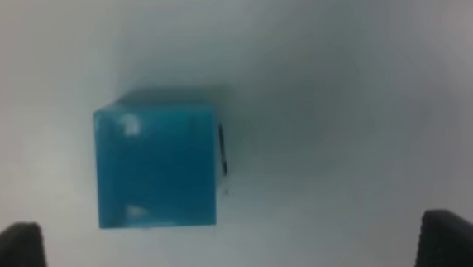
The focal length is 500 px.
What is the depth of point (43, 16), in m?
0.20
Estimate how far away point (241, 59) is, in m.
0.20
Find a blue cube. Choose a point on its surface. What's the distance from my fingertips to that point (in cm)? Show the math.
Where the fingertips would meet: pixel (226, 245), depth ~ 12.0 cm
Blue cube: pixel (156, 168), depth ~ 16.1 cm
Forward = object depth - fingertip depth = 16.1 - 12.0 = 4.1 cm
Right of the fingertips ~ -2.1 cm
Down from the fingertips ~ -1.4 cm
Distance = sqrt(forward**2 + right**2 + down**2) = sqrt(4.1**2 + (-2.1)**2 + (-1.4)**2) = 4.8 cm
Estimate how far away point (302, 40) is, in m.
0.20
